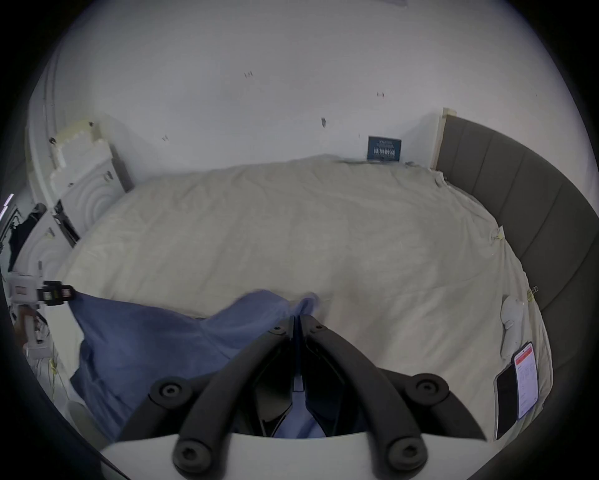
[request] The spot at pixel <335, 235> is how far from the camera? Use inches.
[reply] 14.9 inches
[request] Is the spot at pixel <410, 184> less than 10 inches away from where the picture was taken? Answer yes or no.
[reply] No
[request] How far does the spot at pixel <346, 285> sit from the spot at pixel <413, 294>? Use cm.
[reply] 12.3 centimeters
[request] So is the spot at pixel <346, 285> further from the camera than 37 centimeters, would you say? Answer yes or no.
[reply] No
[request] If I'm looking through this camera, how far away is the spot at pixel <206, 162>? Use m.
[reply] 0.908 meters
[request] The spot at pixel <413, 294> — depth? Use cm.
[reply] 25.7 centimeters
